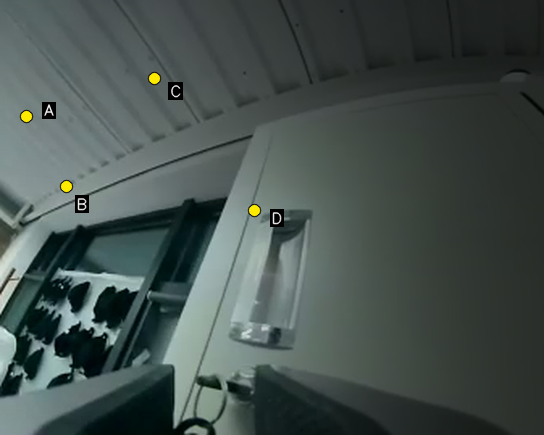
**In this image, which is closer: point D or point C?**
Point D is in front.

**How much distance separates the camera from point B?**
Its depth is about 2.18 m.

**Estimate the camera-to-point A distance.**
Roughly 1.46 m from the viewpoint.

